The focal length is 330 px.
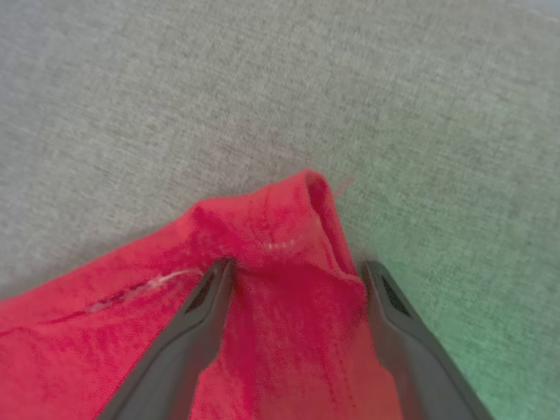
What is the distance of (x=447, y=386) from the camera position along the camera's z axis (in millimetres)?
62

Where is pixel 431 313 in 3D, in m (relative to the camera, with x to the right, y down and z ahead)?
(0.051, 0.035, 0.108)

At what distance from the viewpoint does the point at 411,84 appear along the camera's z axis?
0.367 ft

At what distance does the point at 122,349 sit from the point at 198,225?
50 mm

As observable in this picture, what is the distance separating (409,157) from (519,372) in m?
0.08

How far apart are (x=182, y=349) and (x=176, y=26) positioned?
0.365 feet

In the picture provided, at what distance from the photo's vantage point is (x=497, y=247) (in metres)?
0.11

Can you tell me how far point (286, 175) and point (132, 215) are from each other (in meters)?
0.06

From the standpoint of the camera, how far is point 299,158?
0.11 m

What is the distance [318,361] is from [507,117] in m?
0.10

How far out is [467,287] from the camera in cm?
10.7

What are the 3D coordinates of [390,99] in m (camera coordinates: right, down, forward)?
(0.038, -0.039, 0.112)

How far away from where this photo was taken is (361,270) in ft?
0.36

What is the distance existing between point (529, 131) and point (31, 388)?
0.644 feet

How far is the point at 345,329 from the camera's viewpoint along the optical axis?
102 millimetres

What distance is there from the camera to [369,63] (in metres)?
0.11

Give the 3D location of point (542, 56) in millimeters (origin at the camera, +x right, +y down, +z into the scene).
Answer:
(92, -54, 108)

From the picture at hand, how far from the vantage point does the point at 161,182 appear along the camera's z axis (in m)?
0.12
